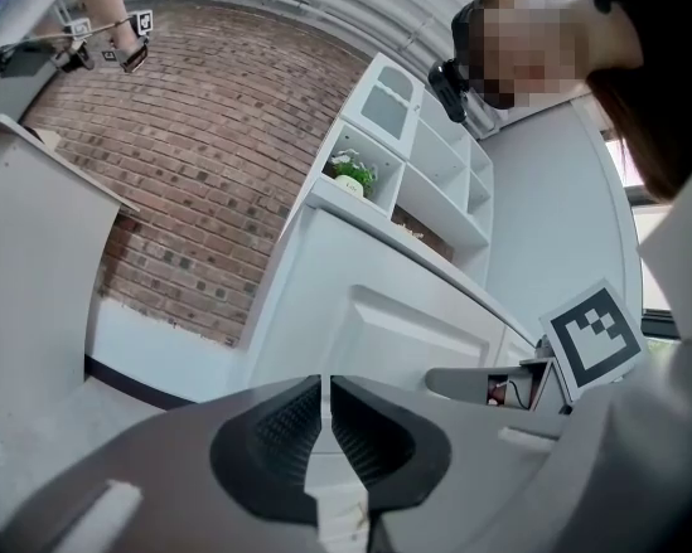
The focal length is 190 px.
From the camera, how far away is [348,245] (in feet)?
0.513

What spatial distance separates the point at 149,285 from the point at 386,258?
0.865 metres

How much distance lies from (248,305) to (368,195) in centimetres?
64.6

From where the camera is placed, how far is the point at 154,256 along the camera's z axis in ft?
1.733

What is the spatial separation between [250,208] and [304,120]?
0.557 meters

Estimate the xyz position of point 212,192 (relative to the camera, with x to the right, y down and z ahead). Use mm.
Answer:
(-531, -352, 631)

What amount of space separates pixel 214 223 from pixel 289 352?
29.24 inches

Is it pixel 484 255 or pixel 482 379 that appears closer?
pixel 482 379

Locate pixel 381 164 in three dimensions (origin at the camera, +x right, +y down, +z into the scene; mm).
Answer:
(144, -440, 692)

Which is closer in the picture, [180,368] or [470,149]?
[180,368]

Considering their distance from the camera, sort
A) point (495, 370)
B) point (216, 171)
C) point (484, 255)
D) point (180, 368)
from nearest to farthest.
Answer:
point (495, 370) < point (180, 368) < point (216, 171) < point (484, 255)

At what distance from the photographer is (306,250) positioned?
0.468 ft

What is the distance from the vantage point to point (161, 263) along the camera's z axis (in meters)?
0.544

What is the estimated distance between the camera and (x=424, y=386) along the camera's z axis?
0.202 metres

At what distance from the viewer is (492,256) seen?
1.247 m

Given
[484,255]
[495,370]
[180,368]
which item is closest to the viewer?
[495,370]

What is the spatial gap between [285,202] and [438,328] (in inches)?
30.50

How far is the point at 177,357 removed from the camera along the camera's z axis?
21.36 inches

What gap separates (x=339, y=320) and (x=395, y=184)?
2.116 ft

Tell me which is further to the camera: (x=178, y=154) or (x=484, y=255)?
(x=484, y=255)

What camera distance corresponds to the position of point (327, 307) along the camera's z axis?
15.1 centimetres

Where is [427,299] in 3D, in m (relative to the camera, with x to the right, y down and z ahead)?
(0.087, 0.024, 0.196)

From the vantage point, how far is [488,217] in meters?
1.002
